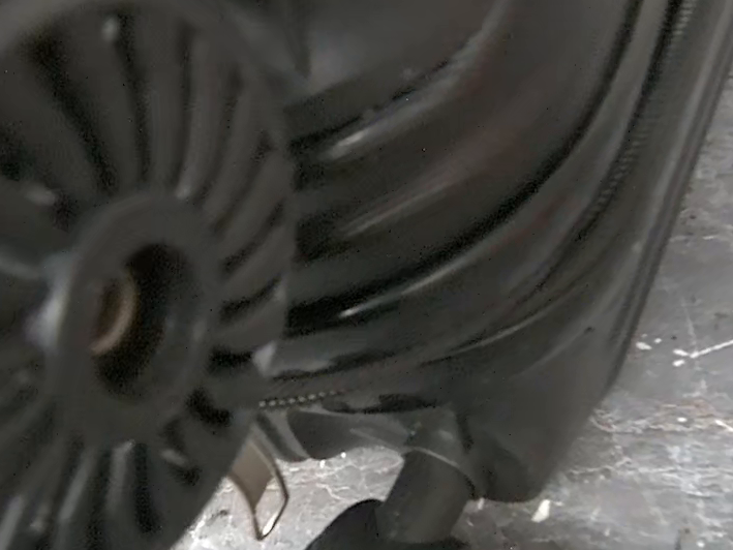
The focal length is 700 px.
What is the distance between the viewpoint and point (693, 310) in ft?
0.766

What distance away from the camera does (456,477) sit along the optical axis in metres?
0.163

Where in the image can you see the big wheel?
[12,292]

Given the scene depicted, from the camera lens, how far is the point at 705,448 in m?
0.207

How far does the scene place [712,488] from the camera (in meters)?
0.200

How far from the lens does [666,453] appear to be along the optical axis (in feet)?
0.686
